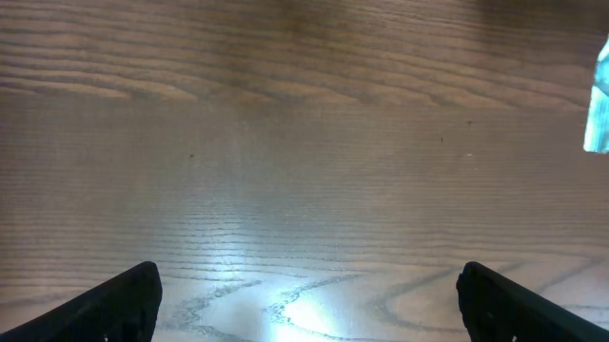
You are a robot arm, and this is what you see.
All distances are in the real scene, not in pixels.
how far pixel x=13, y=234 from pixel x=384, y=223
35.7 cm.
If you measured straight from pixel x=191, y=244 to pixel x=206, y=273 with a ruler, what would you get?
3.2 cm.
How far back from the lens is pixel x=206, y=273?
30.8 cm.
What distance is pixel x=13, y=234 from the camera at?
28.1 cm.
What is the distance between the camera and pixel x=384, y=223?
33.3 cm.
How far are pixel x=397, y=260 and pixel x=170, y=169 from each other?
25.4 cm.
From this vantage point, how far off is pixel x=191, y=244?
30.5 cm.
